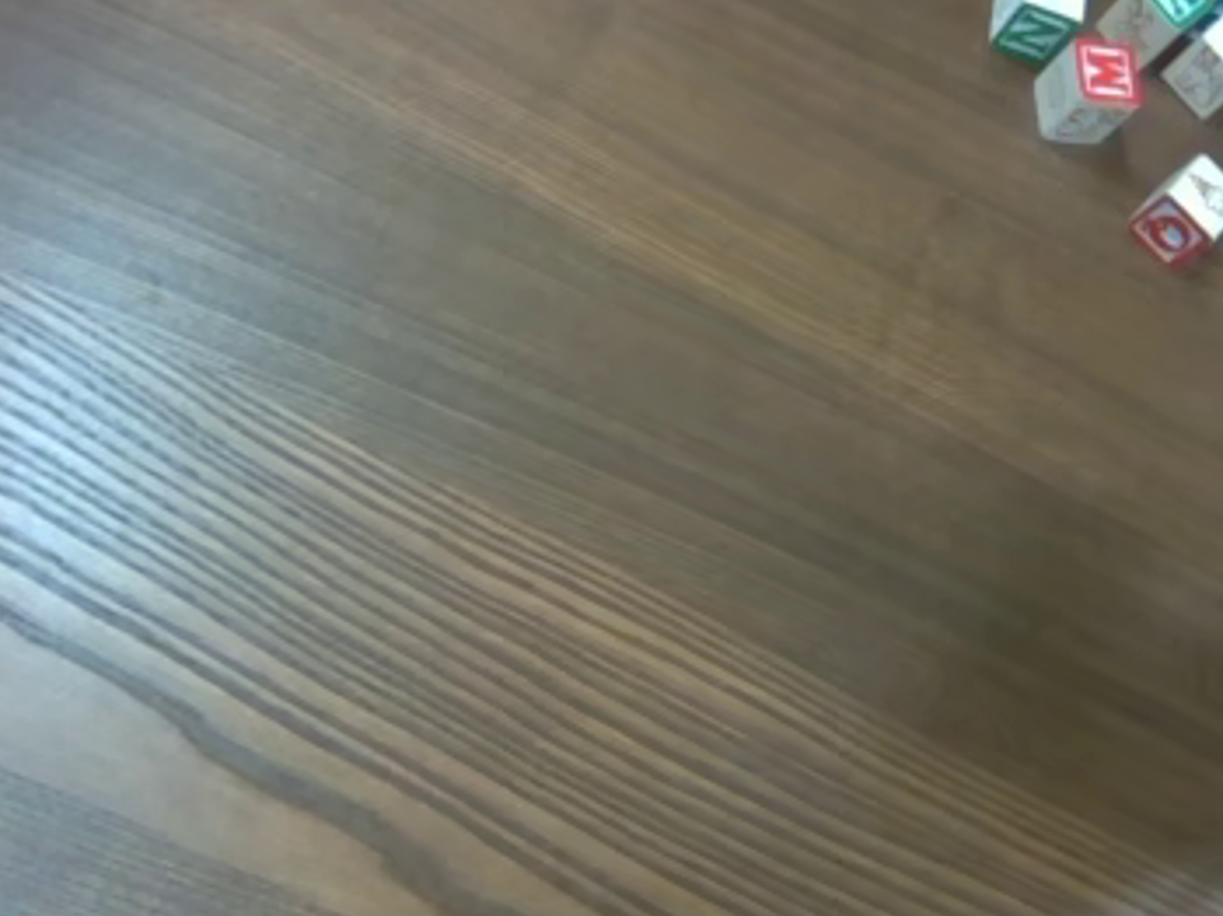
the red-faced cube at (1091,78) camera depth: 19.0 inches.
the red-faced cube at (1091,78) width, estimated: 1.7 inches.
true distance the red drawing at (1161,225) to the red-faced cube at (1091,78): 2.8 inches.
